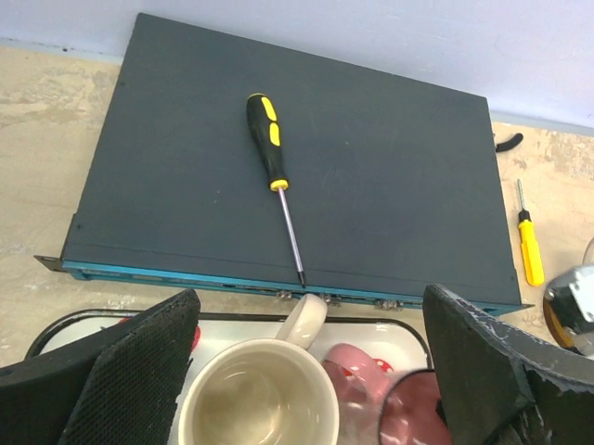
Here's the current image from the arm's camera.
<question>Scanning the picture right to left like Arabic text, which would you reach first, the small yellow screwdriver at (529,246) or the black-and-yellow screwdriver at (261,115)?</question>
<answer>The small yellow screwdriver</answer>
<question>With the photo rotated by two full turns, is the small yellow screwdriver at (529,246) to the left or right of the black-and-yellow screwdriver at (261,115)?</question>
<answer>Right</answer>
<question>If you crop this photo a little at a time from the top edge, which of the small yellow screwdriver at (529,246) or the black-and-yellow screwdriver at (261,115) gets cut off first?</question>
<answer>The black-and-yellow screwdriver</answer>
